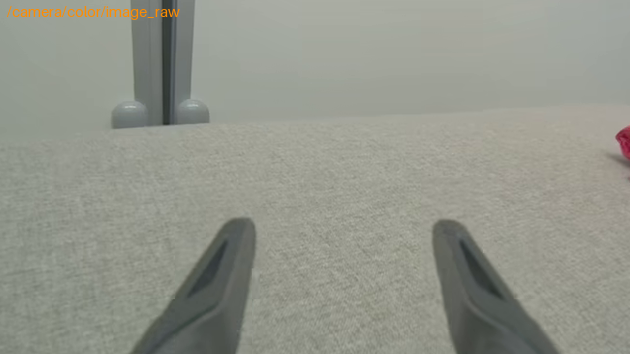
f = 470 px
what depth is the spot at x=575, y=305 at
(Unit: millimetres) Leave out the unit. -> 183
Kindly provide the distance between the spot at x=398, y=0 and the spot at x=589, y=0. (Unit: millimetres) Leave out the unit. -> 386
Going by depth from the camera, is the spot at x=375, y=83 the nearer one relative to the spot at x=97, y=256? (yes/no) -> no
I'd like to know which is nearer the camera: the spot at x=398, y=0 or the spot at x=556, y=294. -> spot at x=556, y=294
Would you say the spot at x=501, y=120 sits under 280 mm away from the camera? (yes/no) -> no
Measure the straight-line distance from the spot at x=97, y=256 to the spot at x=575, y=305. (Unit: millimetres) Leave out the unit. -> 187
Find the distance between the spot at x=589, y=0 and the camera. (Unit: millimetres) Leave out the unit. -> 779
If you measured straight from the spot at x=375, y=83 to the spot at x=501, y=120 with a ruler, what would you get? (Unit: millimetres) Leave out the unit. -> 333
